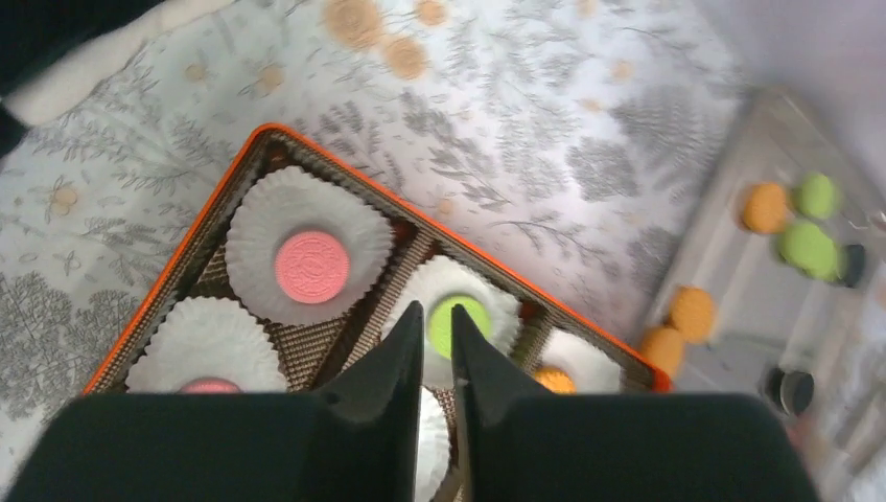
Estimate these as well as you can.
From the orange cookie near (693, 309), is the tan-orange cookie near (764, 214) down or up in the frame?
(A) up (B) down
(A)
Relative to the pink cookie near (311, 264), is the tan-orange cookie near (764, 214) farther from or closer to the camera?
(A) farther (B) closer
(A)
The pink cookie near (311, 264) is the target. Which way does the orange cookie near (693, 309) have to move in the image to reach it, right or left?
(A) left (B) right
(A)
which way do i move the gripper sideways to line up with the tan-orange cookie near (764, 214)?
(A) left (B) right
(B)
